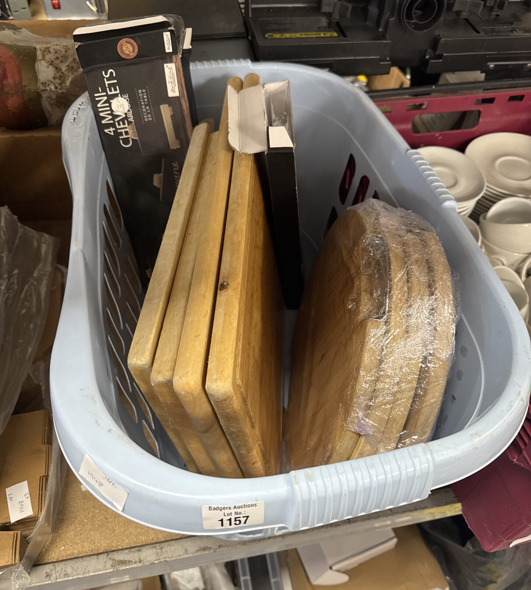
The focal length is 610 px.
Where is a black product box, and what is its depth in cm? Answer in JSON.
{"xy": [140, 117], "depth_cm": 63.3}
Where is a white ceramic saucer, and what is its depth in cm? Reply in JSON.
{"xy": [455, 173], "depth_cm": 79.3}
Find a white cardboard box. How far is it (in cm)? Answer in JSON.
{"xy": [343, 554], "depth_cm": 78.7}
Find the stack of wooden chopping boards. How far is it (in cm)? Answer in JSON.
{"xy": [217, 316], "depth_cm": 46.9}
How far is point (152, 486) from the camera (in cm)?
42.6
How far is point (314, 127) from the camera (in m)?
0.79
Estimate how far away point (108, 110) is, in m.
0.62
